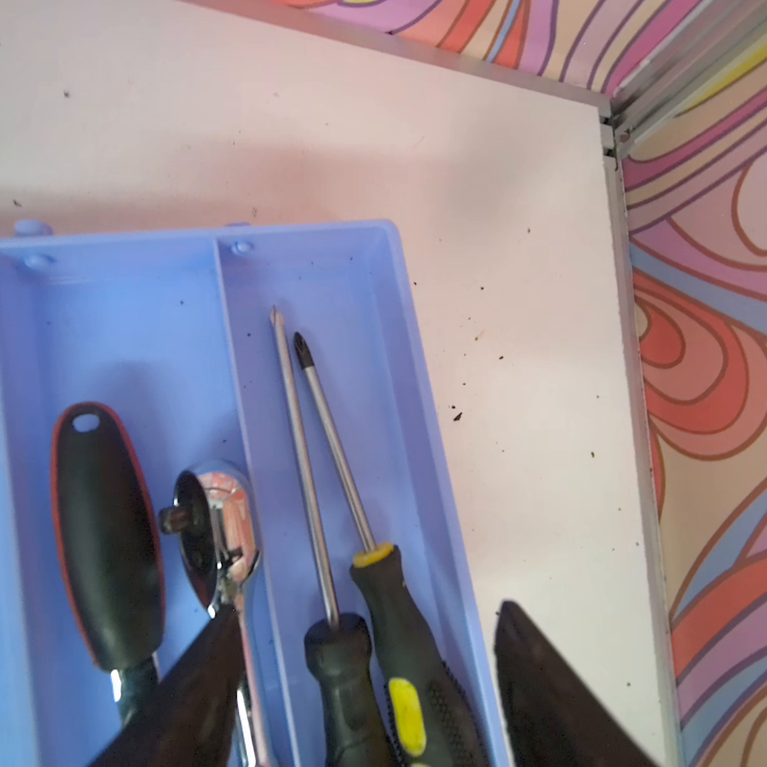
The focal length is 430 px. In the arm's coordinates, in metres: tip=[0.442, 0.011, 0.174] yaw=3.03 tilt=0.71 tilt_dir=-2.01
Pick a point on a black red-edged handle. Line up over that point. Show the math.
Black red-edged handle: pixel (105, 531)
Spot straight below the gripper: (320, 582)
Gap right in the image: about -0.059 m
Gap up in the image: about 0.018 m
Image right, in the arm's axes = (cos(yaw), sin(yaw)) = (cos(3.03), sin(3.03)) = (-0.994, 0.111)
Image up, in the arm's axes = (-sin(yaw), cos(yaw)) = (-0.111, -0.994)
Move = gap right * image right + gap up * image up = -0.059 * (-0.994, 0.111) + 0.018 * (-0.111, -0.994) = (0.057, -0.024) m
Target = tip + move = (0.442, 0.011) + (0.057, -0.024) = (0.499, -0.013) m
Distance to move = sqrt(0.057^2 + (-0.024)^2) = 0.062 m
Lined up already (within 0.02 m)? 0.062 >= 0.02, so no
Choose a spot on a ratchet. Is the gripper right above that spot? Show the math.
Ratchet: pixel (223, 525)
Spot straight below the gripper: (320, 582)
Gap right in the image: about -0.029 m
Gap up in the image: about 0.019 m
Image right, in the arm's axes = (cos(yaw), sin(yaw)) = (cos(3.03), sin(3.03)) = (-0.994, 0.111)
Image up, in the arm's axes = (-sin(yaw), cos(yaw)) = (-0.111, -0.994)
Move = gap right * image right + gap up * image up = -0.029 * (-0.994, 0.111) + 0.019 * (-0.111, -0.994) = (0.027, -0.022) m
Target = tip + move = (0.442, 0.011) + (0.027, -0.022) = (0.469, -0.011) m
Distance to move = sqrt(0.027^2 + (-0.022)^2) = 0.035 m
Lined up (within 0.02 m)? 0.035 >= 0.02, so no
